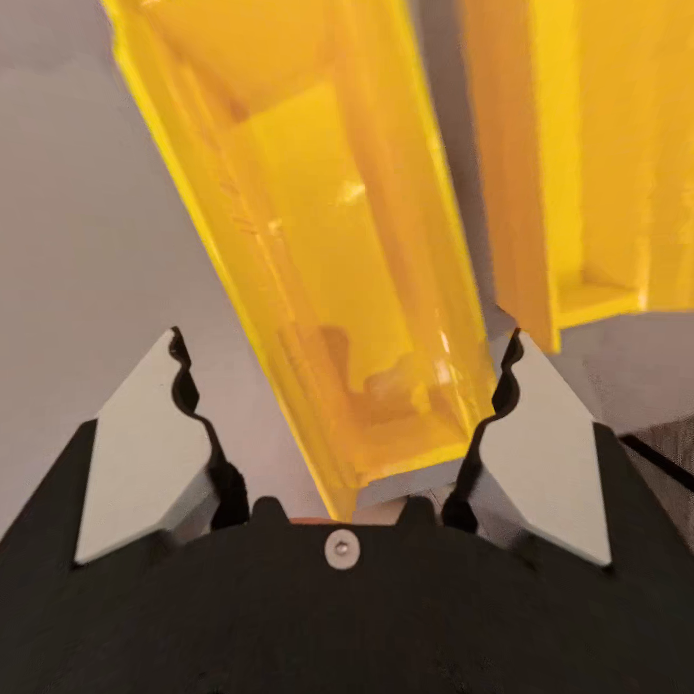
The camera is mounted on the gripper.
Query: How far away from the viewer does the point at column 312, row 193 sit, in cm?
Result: ~22 centimeters
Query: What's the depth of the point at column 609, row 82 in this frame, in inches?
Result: ~8 inches
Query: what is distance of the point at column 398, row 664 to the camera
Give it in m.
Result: ~0.04 meters
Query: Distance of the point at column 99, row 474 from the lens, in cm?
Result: ~7 centimeters
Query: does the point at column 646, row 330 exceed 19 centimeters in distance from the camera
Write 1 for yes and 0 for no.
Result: 1
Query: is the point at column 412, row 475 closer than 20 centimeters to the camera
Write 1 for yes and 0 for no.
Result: 0
